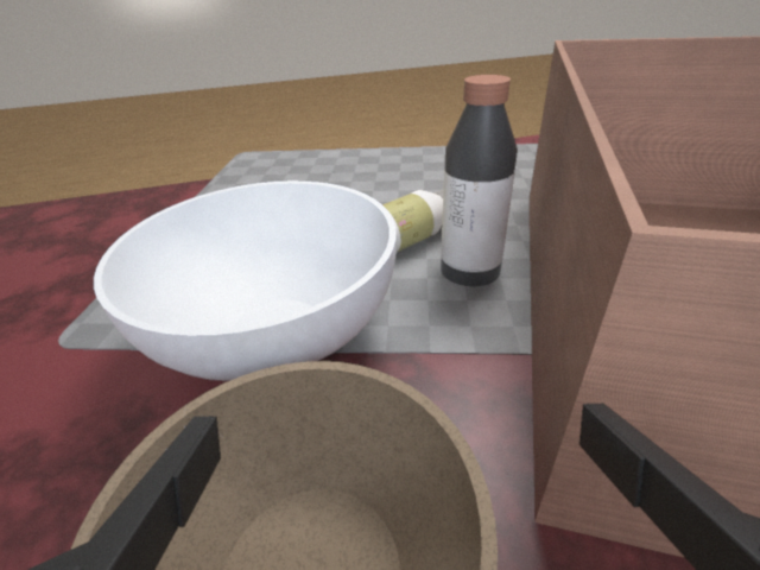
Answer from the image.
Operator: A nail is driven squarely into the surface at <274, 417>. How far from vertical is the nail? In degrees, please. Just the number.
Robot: 66
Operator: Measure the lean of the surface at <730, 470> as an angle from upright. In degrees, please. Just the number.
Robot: 0
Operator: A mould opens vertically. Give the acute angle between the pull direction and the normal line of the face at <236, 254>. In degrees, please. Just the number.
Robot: 48
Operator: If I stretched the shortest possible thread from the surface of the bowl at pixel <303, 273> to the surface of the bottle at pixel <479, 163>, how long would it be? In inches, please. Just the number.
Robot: 2.1
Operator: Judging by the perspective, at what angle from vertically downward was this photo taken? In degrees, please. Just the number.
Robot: 54
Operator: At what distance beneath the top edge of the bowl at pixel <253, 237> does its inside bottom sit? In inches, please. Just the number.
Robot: 3.1
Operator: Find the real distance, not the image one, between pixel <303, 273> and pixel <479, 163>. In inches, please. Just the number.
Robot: 6.5
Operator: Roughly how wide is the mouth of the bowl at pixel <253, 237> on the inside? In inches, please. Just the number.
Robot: 7.0
